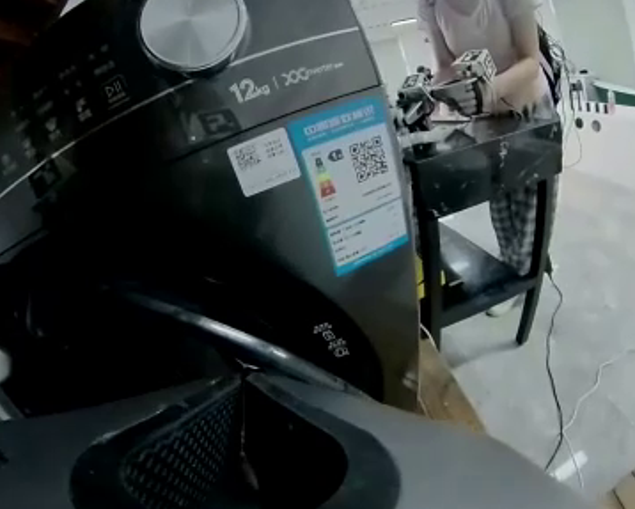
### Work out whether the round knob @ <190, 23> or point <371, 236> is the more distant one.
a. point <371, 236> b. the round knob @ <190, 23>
a

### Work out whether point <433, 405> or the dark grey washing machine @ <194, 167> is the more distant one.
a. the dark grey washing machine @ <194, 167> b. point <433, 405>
b

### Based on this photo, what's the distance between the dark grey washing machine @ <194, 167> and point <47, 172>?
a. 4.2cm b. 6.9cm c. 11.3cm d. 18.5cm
c

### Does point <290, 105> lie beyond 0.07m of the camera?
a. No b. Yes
b

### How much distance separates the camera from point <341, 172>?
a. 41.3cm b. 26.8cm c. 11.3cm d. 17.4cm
d

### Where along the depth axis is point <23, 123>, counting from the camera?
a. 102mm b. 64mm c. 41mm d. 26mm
a

